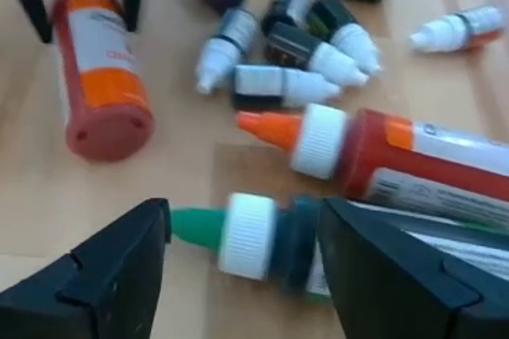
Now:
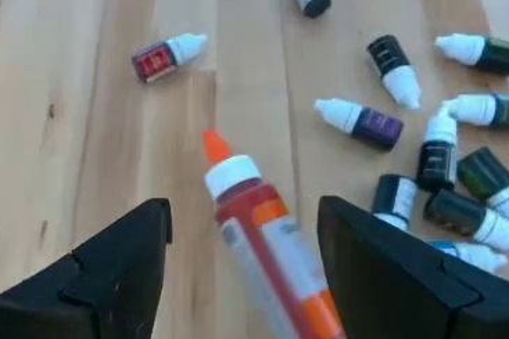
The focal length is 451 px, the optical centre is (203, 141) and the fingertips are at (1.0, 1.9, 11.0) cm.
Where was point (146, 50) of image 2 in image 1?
out of view
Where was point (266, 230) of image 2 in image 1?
[71, 15]
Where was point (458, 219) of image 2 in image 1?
[293, 49]
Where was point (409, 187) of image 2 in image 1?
[251, 23]
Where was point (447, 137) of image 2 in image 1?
out of view
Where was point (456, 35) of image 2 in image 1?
out of view
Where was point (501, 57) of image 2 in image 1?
out of view
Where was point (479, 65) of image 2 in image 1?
out of view
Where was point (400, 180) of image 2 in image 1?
[239, 11]
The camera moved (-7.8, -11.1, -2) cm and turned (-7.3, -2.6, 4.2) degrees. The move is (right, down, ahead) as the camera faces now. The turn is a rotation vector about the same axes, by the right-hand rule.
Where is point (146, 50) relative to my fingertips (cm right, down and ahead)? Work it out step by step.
Same point in image 1: out of view, so can't triangulate
Depth ≈ 27.4 cm
Right of the camera = (x - centre x) · depth / focal length = (146 - 203) · 27.4 / 451 = -3.5 cm
Down from the camera = (y - centre y) · depth / focal length = (50 - 141) · 27.4 / 451 = -5.5 cm
From the fingertips = (right, down, depth) - fingertips = (-3.5, -5.5, 27.4) - (1.0, 1.9, 11.0) = (-4.5, -7.4, 16.4) cm
Would closing now pinch that exact spot? no
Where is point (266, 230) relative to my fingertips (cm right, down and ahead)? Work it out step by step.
Same point in image 1: (71, 15)
Lens distortion: small
Corrected for the turn = (71, 15) rotated by (7.3, 2.6, -4.2) degrees = (76, -38)
Parallax in y = -38 - 230 = -268 px
Pixels from centre = -38 - 141 = -179 px
Depth = (focal length · move down - pixels from centre · move ahead) / parallax = (451 · (-11.1) - (-179) · (-2)) / (-268) = (-5006.1 - 358) / (-268) = -5364.1 / (-268) = 20.0 cm
Right of the camera = (x - centre x) · depth / focal length = (266 - 203) · 20.0 / 451 = 2.8 cm
Down from the camera = (y - centre y) · depth / focal length = (230 - 141) · 20.0 / 451 = 3.9 cm
From the fingertips = (right, down, depth) - fingertips = (2.8, 3.9, 20.0) - (1.0, 1.9, 11.0) = (1.8, 2.0, 9.0) cm
Would closing now pinch that exact spot? no
